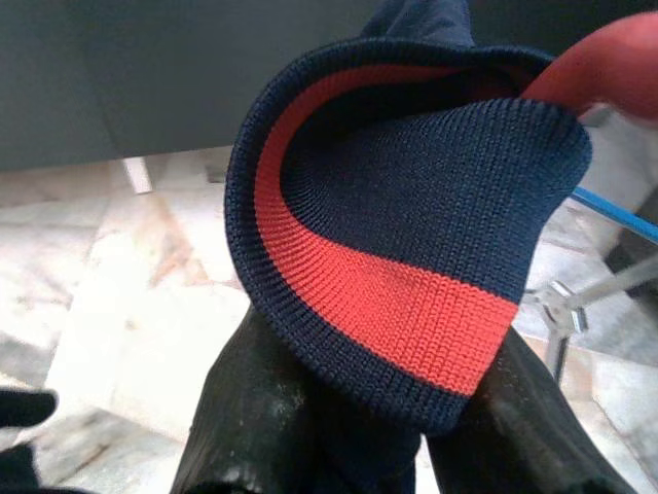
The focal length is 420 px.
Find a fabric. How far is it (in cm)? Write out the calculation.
Pixel: (396, 182)
Opposite edges: (304, 363), (469, 47)
Apparent span = sqrt((469 - 304)^2 + (363 - 47)^2) = 356 px
True span: about 5.5 cm
Distance = focal length * true span / apparent span = 420 * 5.5 / 356 = 6.5 cm
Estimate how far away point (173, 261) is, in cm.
83.8
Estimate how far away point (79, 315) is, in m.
0.76
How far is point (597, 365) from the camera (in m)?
0.86
